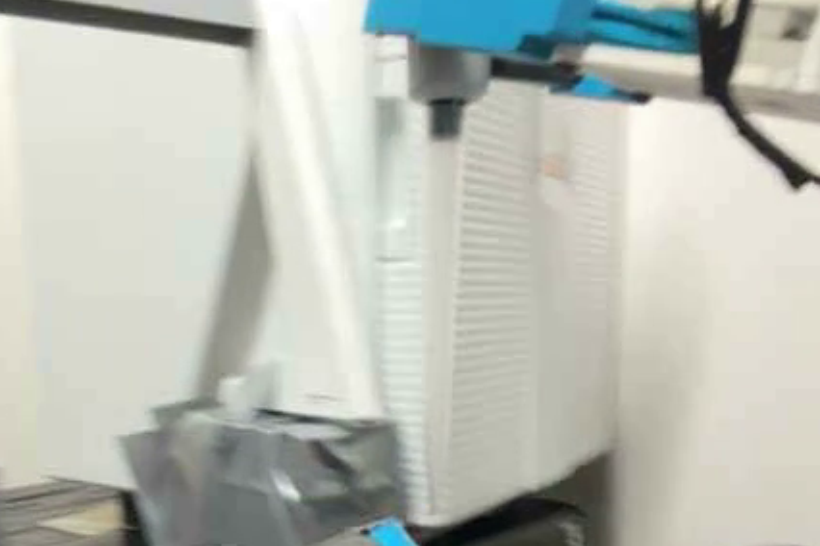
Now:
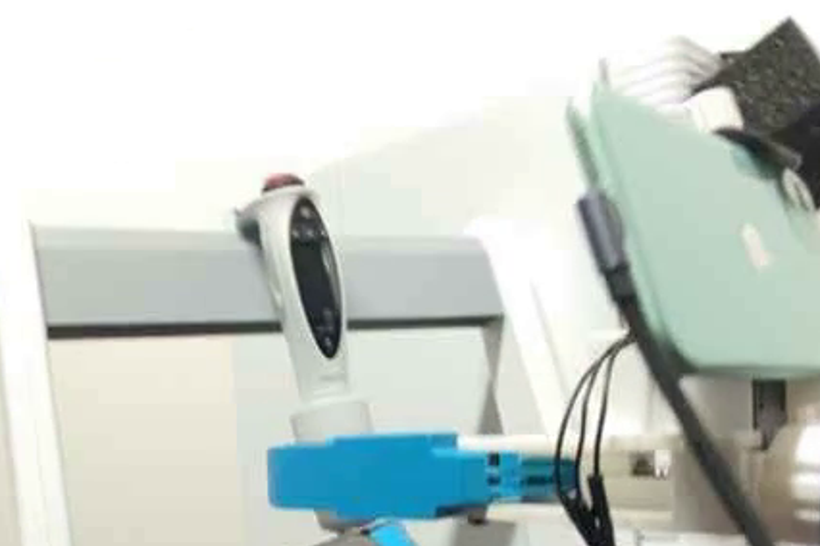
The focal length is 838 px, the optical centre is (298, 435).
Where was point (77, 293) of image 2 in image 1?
out of view
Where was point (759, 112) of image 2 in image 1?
out of view
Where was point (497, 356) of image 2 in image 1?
[254, 76]
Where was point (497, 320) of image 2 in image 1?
[255, 36]
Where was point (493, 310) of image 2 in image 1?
[252, 22]
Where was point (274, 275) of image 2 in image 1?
out of view
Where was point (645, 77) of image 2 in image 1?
out of view
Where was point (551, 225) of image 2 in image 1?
out of view
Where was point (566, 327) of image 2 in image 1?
[321, 52]
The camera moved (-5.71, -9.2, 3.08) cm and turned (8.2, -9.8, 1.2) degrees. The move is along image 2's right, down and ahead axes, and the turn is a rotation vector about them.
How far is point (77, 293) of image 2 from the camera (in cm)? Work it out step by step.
Same point in image 1: out of view, so can't triangulate
Depth ≈ 37.9 cm
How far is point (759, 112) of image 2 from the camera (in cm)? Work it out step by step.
Same point in image 1: out of view, so can't triangulate
Depth ≈ 41.3 cm
